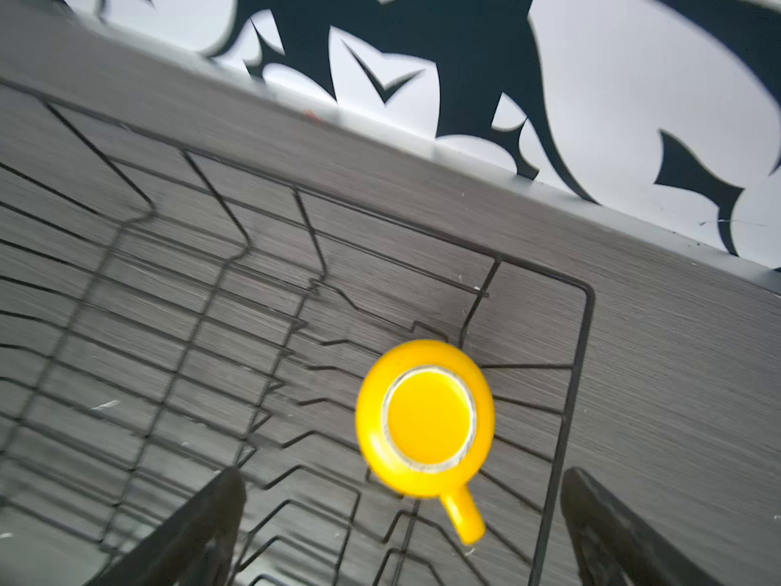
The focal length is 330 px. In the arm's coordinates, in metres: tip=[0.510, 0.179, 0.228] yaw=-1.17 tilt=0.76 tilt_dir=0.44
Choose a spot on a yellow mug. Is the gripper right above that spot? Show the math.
Yellow mug: pixel (423, 422)
Spot straight below the gripper: (406, 445)
Gap right in the picture ≈ 0.009 m
Gap up in the picture ≈ 0.011 m
Picture right, in the arm's axes = (cos(yaw), sin(yaw)) = (cos(-1.17), sin(-1.17)) = (0.390, -0.921)
Picture up, in the arm's axes = (-sin(yaw), cos(yaw)) = (0.921, 0.390)
Move = gap right × picture right + gap up × picture up = 0.009 × (0.390, -0.921) + 0.011 × (0.921, 0.390) = (0.014, -0.004) m
New position = tip + move = (0.510, 0.179) + (0.014, -0.004) = (0.524, 0.175) m
Length of the move = √(0.014² + (-0.004)²) = 0.015 m
Lined up (within 0.02 m)? 0.015 < 0.02, so yes
